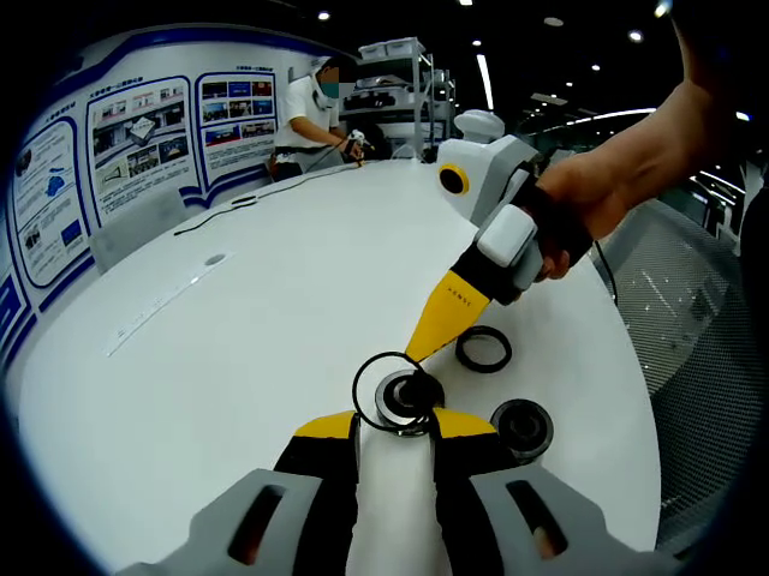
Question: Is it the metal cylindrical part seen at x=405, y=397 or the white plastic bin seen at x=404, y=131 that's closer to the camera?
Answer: metal cylindrical part

